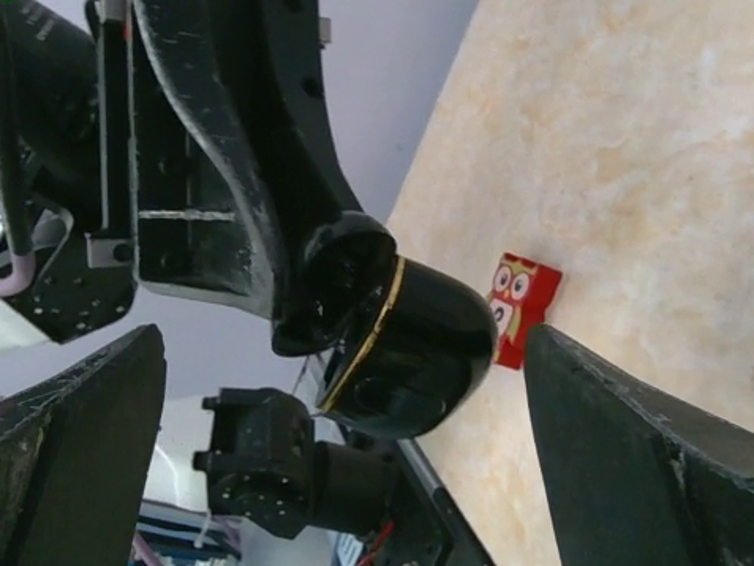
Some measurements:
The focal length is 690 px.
Which direction, left or right, aligns the end effector with the red owl block?
(A) right (B) left
A
What's the camera depth reading for the red owl block?
(A) 28.0 inches (B) 17.1 inches
B
